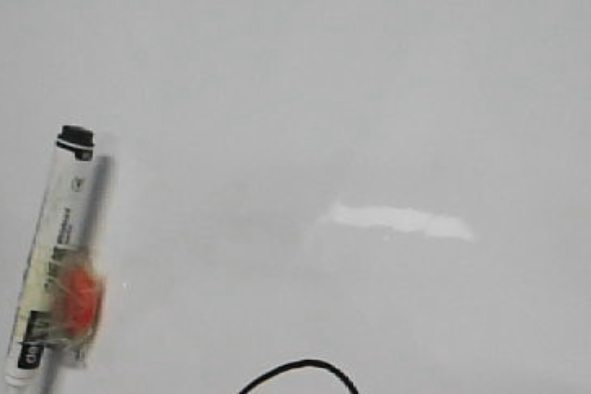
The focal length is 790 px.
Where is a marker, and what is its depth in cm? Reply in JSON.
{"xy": [52, 275], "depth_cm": 34.7}
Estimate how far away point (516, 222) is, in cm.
22.4
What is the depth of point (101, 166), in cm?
35.6
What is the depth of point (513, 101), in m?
0.225
